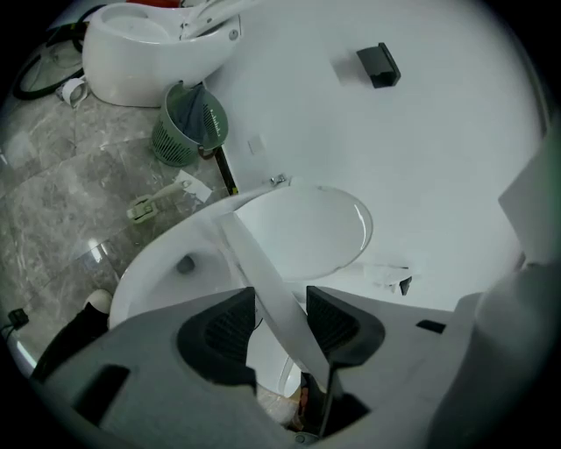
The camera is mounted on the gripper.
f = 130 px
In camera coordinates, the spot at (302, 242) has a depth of 441 mm.
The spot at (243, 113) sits 639 mm from the camera.
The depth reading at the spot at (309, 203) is 379 mm.
